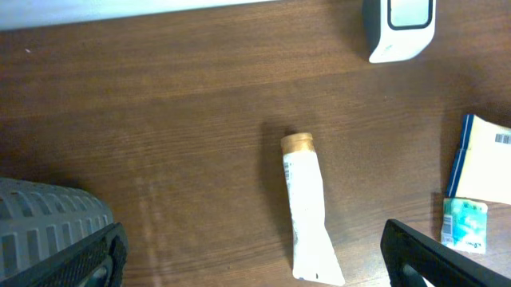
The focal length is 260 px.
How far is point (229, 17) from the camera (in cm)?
44.8
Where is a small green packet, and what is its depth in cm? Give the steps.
Position in the image: (465, 212)
Endpoints: (462, 250), (467, 200)
Size in pixels = sqrt((467 - 462)^2 + (250 - 200)^2) = 50 px
True size ≈ 8.0 cm
Distance = focal length * true size / size in pixels = 260 * 8.0 / 50 = 41.6 cm
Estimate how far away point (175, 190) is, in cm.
39.9
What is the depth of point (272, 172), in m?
0.413
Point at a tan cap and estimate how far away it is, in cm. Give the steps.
Position in the image: (295, 143)
Endpoints: (281, 145), (311, 141)
Size in pixels = sqrt((311 - 281)^2 + (145 - 141)^2) = 30 px
True size ≈ 4.5 cm
Distance = focal length * true size / size in pixels = 260 * 4.5 / 30 = 39.0 cm
